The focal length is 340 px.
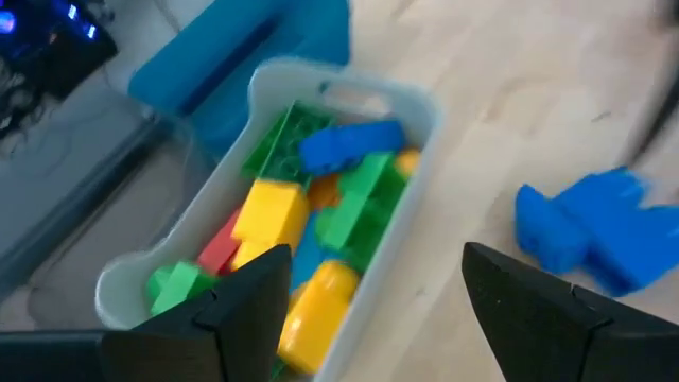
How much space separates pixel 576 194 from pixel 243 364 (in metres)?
0.219

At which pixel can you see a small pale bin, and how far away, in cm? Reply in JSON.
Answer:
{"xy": [425, 106], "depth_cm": 20.3}

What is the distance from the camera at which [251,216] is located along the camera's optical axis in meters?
0.208

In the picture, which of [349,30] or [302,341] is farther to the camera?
[349,30]

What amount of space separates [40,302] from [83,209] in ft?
0.271

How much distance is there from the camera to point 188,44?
1.045 ft

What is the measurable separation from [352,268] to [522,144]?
0.561 feet

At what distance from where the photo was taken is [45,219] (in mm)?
293

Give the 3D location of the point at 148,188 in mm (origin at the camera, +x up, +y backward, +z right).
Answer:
(6, -321, -183)

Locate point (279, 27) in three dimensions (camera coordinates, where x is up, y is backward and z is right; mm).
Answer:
(187, -382, -70)

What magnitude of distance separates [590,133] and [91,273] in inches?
16.49

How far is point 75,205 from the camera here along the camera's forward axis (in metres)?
0.304

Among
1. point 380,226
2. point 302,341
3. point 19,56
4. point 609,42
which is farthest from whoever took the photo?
point 19,56

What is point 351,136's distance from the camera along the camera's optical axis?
211mm

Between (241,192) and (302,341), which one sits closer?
(302,341)

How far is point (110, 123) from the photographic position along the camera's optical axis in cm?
29.4

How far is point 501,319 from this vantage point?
0.276 ft

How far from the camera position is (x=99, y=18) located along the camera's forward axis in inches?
82.34
